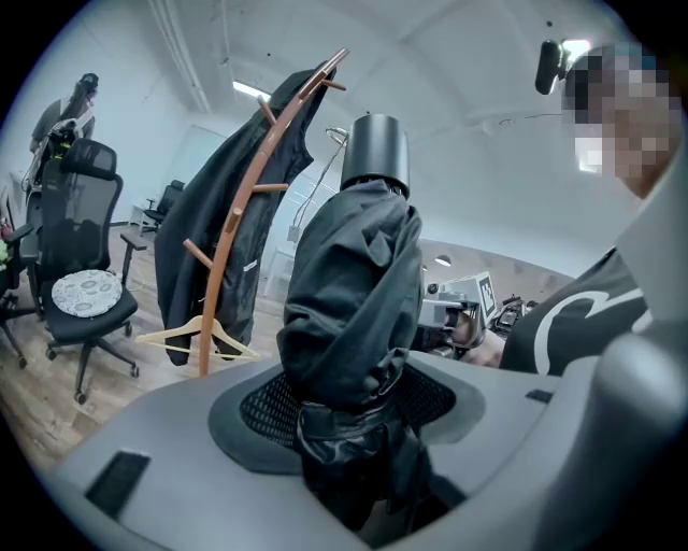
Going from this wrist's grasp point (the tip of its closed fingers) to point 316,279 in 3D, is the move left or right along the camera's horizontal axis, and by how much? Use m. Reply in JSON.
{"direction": "left", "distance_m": 0.022}

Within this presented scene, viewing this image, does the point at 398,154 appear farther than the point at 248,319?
No

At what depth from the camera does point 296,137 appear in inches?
15.34

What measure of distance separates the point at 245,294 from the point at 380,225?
0.482 m

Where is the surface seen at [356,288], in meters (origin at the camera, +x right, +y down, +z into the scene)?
(0.006, 0.007, 0.080)

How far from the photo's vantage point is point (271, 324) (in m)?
1.834

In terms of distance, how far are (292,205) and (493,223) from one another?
14.191ft

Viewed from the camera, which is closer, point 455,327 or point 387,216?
point 387,216

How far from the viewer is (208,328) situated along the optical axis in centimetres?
37.2

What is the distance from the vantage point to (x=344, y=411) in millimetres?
80

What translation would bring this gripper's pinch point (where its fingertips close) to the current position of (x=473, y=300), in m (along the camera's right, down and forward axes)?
(0.147, -0.022, 0.055)

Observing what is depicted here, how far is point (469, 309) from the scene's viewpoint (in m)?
0.164

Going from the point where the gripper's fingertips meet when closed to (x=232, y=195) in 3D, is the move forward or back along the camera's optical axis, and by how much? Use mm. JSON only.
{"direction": "forward", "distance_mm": 248}

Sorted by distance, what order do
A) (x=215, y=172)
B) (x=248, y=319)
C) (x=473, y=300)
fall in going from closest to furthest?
(x=473, y=300) → (x=215, y=172) → (x=248, y=319)

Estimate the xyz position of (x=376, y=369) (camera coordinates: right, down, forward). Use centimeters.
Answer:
(1.7, 5.0, 7.7)

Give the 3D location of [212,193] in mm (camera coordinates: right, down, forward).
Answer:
(-348, -215, 329)

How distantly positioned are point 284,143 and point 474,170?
147.02 inches

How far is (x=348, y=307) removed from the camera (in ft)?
0.258

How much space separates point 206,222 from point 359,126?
45.0 centimetres

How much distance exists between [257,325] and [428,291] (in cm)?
193.6

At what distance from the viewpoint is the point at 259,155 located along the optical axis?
31.0cm

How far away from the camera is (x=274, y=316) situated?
80.40 inches

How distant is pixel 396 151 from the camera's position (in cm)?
9.3

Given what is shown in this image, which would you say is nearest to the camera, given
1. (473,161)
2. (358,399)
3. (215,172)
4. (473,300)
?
(358,399)

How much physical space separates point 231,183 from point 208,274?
0.856 feet

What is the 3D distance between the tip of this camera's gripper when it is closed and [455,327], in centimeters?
14.3
